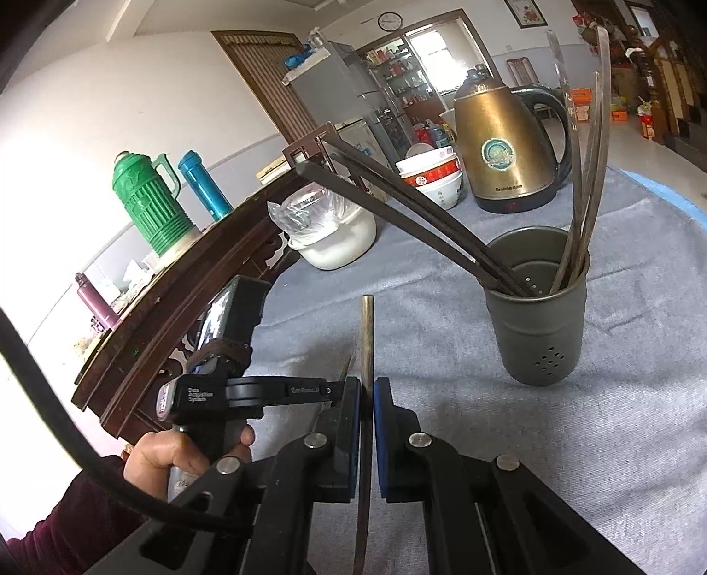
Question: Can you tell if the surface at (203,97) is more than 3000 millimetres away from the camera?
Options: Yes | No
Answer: No

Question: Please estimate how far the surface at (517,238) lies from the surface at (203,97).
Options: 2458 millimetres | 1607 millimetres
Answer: 2458 millimetres

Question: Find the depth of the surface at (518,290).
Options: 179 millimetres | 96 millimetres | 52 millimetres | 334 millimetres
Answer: 179 millimetres

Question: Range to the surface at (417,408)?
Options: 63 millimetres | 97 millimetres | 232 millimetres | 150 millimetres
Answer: 232 millimetres

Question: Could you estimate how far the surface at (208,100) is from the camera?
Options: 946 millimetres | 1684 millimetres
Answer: 1684 millimetres

